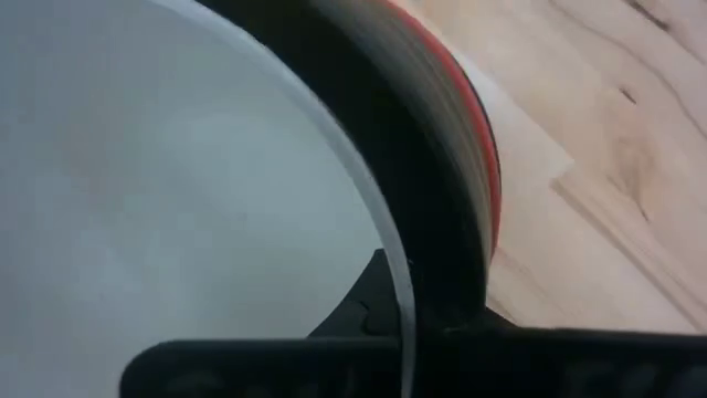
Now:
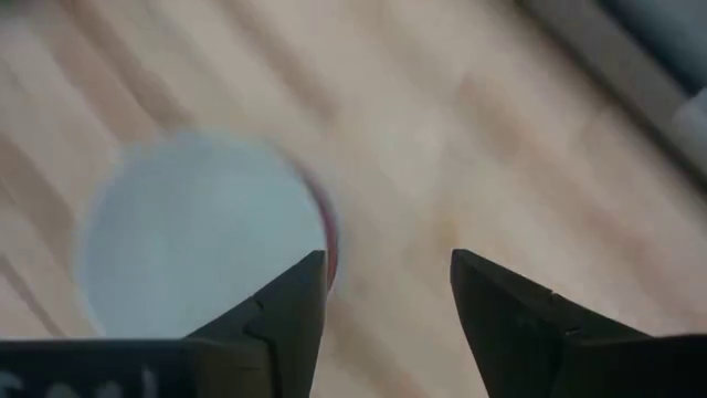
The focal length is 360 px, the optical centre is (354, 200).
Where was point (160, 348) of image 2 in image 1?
on the gripper
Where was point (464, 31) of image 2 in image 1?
out of view
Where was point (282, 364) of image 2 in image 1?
on the gripper
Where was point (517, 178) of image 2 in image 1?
out of view
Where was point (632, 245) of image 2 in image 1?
out of view
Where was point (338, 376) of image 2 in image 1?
hidden
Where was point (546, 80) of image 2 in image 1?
out of view
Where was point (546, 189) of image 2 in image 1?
out of view
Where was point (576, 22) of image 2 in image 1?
out of view
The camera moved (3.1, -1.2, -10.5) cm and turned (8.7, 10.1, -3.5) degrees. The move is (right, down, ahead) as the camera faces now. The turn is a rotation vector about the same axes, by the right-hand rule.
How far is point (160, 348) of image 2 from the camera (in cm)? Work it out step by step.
Same point in image 1: it moves with the camera, so can't triangulate
Depth by eye ≈ 3.5 cm
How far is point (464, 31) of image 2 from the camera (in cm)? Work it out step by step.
Same point in image 1: out of view, so can't triangulate
Depth by eye ≈ 34.3 cm
